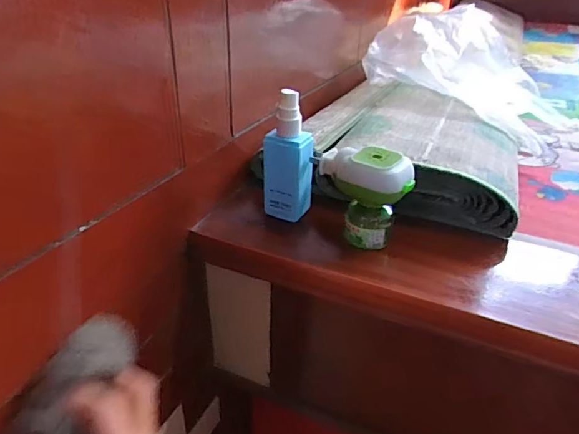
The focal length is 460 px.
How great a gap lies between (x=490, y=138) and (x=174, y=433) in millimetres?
501

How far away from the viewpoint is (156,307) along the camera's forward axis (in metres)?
0.420

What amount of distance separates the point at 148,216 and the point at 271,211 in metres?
0.123

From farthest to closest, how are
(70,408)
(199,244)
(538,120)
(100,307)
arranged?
(538,120), (199,244), (100,307), (70,408)

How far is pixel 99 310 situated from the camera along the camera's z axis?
34.6cm

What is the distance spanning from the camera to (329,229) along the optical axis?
18.60 inches

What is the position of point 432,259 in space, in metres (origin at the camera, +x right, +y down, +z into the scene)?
(0.133, 0.040, 0.431)

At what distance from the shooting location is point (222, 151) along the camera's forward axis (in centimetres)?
46.1

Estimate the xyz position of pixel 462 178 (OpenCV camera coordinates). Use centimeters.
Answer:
(15.8, -3.5, 42.6)

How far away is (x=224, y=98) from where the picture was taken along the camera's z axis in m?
0.444

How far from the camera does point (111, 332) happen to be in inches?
12.90

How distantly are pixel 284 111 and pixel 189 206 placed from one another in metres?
0.122

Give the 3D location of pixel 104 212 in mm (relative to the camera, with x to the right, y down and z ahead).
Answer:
(-133, -3, 330)

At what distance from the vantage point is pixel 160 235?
1.315ft

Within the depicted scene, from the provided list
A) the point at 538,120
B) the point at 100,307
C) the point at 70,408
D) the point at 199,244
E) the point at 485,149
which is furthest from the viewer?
the point at 538,120

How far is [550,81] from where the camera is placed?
1.070 meters

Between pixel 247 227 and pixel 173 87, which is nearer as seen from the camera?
pixel 173 87

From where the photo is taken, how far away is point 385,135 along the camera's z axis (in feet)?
1.664

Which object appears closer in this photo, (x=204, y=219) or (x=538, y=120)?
(x=204, y=219)

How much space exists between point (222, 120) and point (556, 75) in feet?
3.213

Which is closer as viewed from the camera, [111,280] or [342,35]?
[111,280]

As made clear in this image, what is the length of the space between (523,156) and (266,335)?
450 mm

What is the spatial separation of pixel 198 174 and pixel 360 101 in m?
0.313
